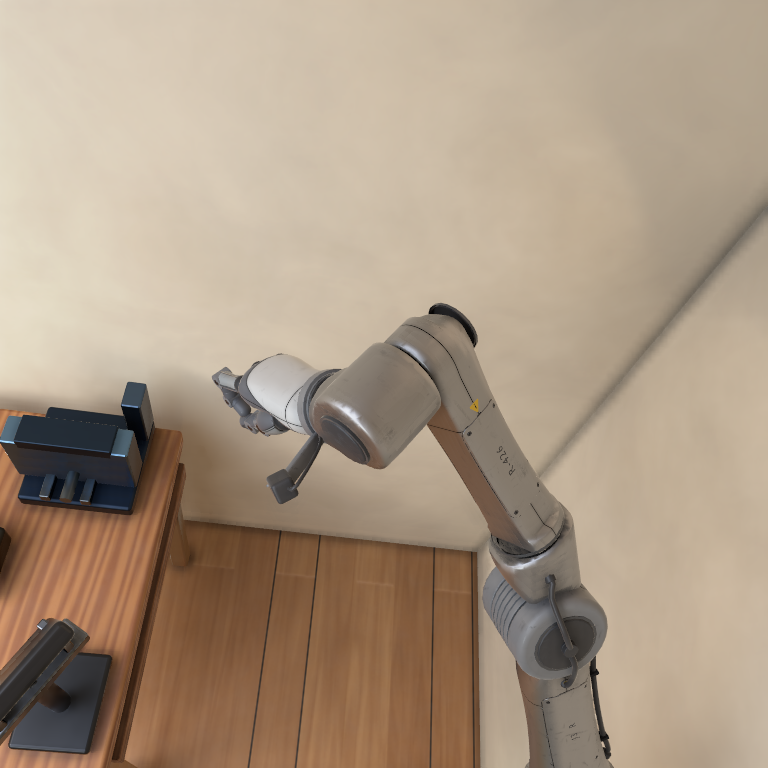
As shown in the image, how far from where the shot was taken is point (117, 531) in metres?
1.513

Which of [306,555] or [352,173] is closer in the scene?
[352,173]

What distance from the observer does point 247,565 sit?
2.321 m

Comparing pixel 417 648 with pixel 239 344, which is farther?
pixel 417 648

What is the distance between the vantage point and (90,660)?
53.46 inches

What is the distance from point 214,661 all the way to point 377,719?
1.686 feet

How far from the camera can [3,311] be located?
1.444 metres

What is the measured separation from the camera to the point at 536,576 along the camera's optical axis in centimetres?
68.4

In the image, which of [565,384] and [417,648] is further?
[417,648]

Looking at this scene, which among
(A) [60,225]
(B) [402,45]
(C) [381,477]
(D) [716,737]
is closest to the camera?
(B) [402,45]

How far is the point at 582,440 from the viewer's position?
169.7 cm

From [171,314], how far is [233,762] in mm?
1341

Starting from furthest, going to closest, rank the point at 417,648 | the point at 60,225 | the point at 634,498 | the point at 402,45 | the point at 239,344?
the point at 417,648, the point at 239,344, the point at 634,498, the point at 60,225, the point at 402,45

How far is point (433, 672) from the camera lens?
2243 millimetres

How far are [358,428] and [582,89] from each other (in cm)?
66.1

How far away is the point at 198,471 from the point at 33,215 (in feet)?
3.234

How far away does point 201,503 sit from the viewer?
2.239 metres

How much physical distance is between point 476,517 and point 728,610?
1.170 metres

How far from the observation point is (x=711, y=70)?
3.024ft

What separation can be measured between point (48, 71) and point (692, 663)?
1.284 metres

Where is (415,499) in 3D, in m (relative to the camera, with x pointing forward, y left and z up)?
(2.123, -0.092, -0.339)

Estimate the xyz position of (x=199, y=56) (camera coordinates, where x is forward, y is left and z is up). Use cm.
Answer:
(94.4, 24.1, 42.7)

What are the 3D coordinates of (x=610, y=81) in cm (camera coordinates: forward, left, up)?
(94.3, -29.5, 39.4)
